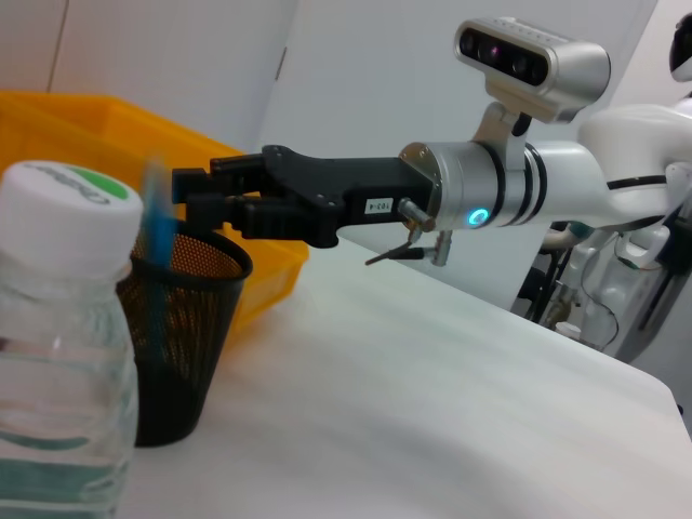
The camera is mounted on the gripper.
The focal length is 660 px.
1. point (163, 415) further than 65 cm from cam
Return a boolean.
false
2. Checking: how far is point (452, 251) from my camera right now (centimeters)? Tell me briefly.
Relative to the camera, point (452, 251) sits at a depth of 86.0 cm.
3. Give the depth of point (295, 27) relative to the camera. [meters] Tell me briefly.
Measured from the camera, point (295, 27) is 0.856 m away.
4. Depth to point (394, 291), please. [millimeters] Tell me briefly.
The camera is separated from point (394, 291) by 744 mm.
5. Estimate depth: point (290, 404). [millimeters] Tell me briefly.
In camera coordinates, point (290, 404) has a depth of 444 mm.
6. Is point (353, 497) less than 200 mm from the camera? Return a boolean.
false
